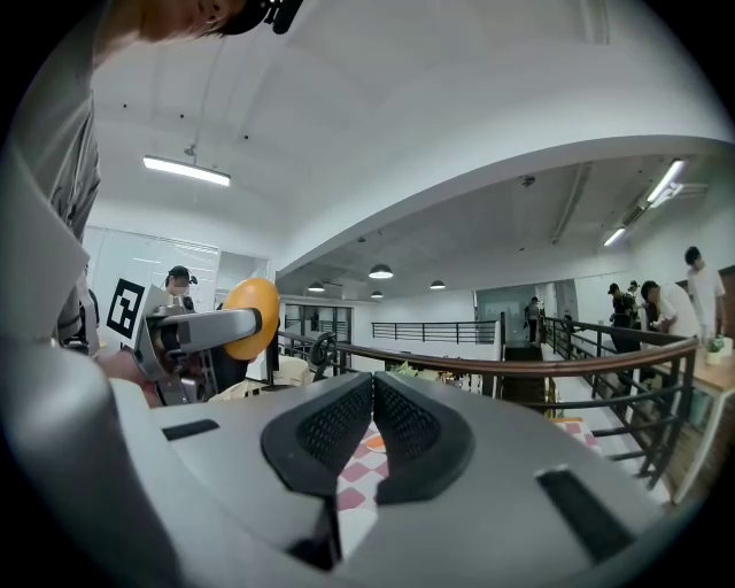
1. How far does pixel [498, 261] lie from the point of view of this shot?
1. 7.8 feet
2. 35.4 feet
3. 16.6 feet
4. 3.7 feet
3
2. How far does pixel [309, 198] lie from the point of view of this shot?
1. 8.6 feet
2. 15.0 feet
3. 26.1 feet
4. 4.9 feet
1
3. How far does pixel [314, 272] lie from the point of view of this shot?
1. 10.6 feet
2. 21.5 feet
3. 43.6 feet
2
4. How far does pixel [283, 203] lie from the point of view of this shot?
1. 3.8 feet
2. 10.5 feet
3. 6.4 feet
2
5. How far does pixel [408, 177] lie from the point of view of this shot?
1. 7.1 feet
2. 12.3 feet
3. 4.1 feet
3
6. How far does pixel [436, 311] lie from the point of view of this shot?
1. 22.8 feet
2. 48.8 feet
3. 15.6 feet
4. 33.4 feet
1
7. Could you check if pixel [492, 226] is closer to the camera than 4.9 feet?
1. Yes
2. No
2
